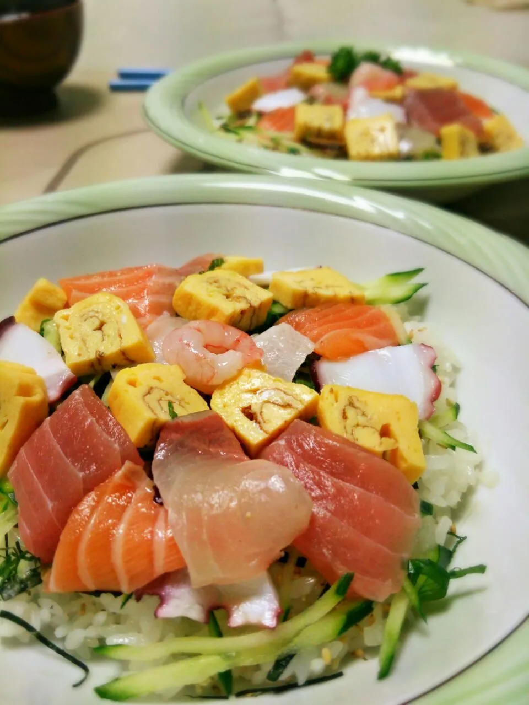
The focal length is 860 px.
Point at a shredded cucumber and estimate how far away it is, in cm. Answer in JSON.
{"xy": [228, 649], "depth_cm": 24.3}
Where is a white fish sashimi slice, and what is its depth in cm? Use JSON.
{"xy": [225, 501], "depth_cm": 24.6}
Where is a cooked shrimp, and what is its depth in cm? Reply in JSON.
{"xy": [210, 353], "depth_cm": 29.1}
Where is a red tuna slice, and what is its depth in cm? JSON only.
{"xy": [350, 510], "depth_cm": 25.3}
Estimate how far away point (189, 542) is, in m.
0.242
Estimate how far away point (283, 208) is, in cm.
36.9
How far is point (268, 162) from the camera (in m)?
0.396
